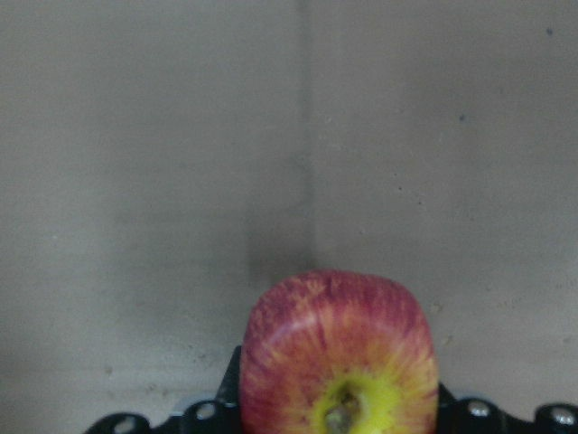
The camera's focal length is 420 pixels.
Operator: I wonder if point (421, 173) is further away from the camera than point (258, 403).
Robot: yes
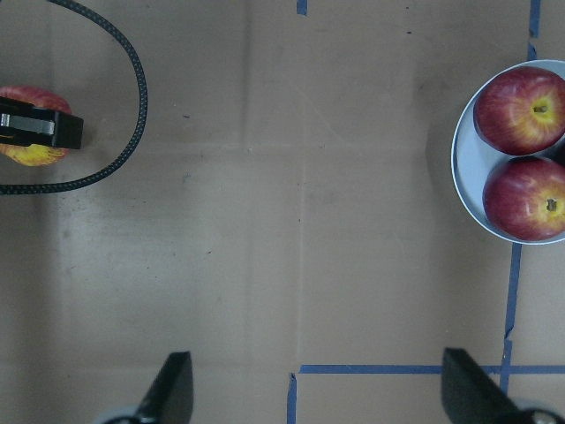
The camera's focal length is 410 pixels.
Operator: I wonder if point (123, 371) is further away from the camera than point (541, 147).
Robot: yes
